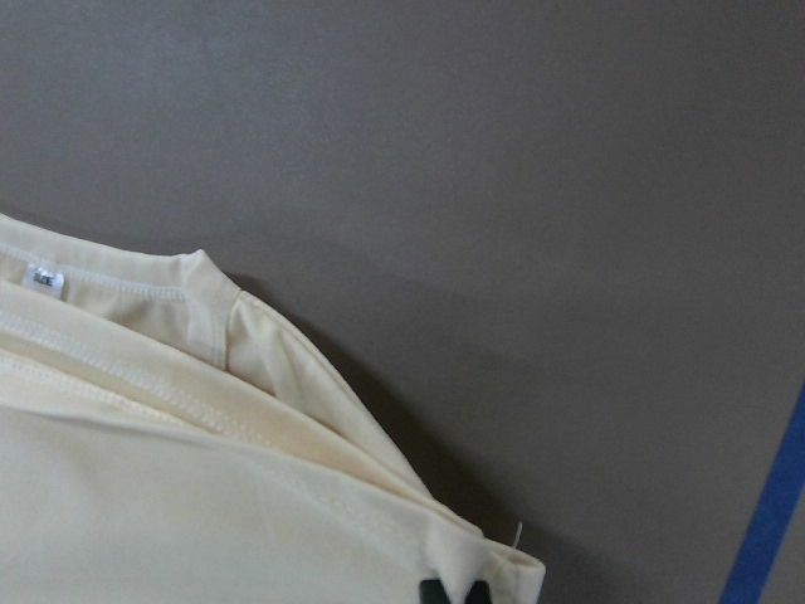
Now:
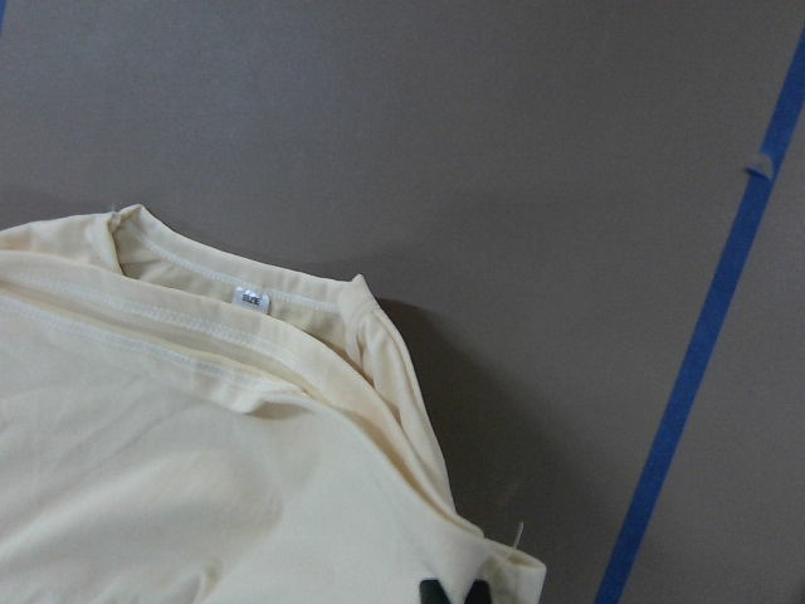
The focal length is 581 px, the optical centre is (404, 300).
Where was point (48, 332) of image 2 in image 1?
out of view
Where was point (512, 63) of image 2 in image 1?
out of view
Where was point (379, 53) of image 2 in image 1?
out of view
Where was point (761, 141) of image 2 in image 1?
out of view
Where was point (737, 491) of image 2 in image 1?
out of view
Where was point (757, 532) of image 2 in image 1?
out of view
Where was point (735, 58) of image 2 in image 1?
out of view
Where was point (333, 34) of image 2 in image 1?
out of view
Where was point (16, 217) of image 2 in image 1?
out of view
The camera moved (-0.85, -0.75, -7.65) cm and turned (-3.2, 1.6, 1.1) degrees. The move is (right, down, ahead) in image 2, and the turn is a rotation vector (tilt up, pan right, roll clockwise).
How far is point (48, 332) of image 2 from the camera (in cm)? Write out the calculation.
Match in image 1: out of view, so can't triangulate
Estimated depth ≈ 28.2 cm
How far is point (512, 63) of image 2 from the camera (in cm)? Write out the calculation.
Match in image 1: out of view, so can't triangulate
Estimated depth ≈ 26.6 cm
